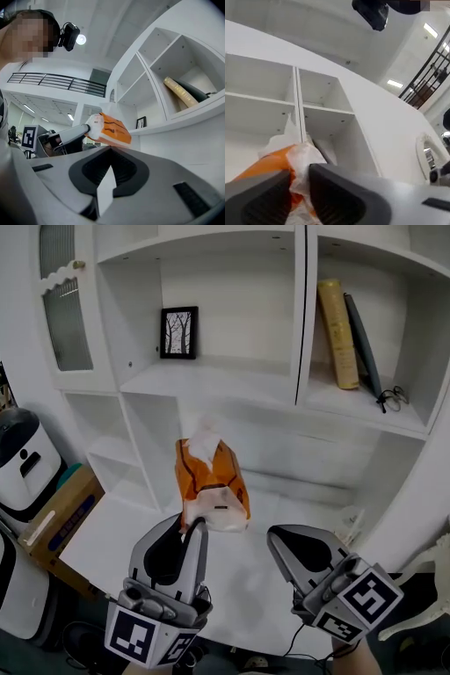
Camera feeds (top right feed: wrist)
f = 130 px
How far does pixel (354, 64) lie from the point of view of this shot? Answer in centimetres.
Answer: 460.3 cm
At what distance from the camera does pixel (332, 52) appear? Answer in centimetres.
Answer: 414.6 cm
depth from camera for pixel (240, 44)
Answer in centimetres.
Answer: 99.1 cm
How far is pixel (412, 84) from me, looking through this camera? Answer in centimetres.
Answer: 389.6 cm
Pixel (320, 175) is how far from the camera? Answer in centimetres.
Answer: 10.1 cm
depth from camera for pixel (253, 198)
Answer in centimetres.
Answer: 5.6 cm
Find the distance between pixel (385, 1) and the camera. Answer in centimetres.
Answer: 20.3 cm
